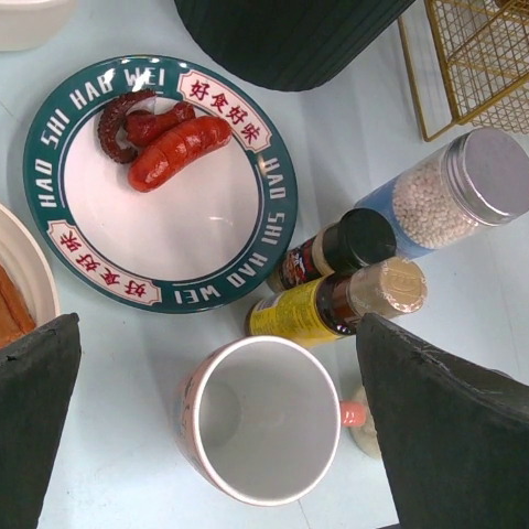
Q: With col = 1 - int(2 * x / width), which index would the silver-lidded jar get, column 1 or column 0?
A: column 0
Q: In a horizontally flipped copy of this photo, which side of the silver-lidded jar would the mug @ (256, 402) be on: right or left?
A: right
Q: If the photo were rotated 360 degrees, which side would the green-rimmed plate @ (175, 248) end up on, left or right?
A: left
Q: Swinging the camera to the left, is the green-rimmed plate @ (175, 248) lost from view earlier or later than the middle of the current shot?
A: later
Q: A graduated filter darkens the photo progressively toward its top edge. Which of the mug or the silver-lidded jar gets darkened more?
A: the silver-lidded jar
